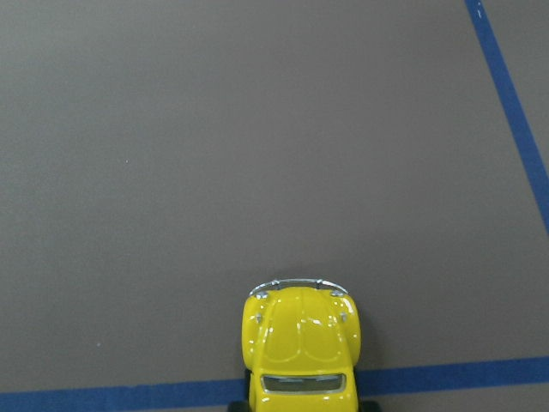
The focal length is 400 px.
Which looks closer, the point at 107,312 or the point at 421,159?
the point at 107,312

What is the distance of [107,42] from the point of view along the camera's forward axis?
0.819 ft

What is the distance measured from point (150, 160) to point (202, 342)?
0.100 metres

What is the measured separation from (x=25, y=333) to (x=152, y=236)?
0.071 m

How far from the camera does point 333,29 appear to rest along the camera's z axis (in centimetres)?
24.8

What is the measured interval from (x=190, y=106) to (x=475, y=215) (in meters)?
0.163

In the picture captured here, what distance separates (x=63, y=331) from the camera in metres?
0.182

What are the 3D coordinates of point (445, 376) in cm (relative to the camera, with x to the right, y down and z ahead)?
(7.3, 7.2, 17.0)

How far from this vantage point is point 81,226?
0.662 feet

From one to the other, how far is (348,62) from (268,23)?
58 millimetres

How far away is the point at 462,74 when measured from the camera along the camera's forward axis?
0.760ft

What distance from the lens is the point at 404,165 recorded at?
21.0cm

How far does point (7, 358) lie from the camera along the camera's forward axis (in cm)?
17.8

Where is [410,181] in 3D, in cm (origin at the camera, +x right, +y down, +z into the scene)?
(7.0, -1.4, 20.6)

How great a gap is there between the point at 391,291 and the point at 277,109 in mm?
116

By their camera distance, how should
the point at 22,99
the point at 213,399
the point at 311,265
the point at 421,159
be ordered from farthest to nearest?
the point at 22,99 → the point at 421,159 → the point at 311,265 → the point at 213,399

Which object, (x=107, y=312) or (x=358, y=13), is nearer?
(x=107, y=312)

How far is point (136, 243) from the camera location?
197 mm

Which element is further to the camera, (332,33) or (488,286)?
(332,33)

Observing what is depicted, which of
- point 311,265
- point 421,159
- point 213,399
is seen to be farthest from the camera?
point 421,159

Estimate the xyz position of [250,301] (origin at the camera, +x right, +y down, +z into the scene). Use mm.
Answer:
(-9, 37, 158)

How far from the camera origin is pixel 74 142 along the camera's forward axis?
221 millimetres
